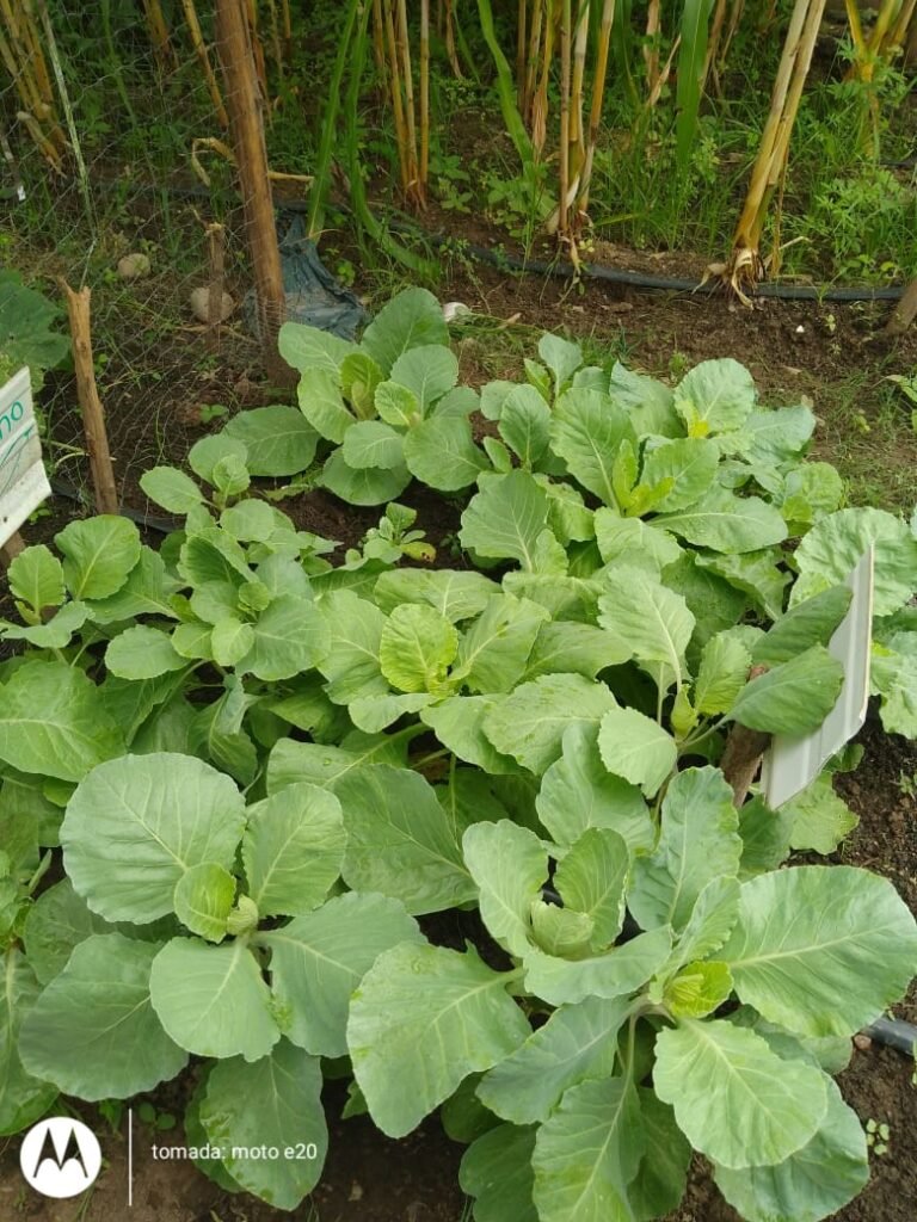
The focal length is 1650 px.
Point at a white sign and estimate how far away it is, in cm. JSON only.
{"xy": [848, 708], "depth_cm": 175.6}
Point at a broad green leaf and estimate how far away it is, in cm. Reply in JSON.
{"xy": [411, 1023], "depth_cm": 174.1}
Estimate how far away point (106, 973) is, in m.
1.822
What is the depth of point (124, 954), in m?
1.843
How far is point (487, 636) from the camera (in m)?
2.091
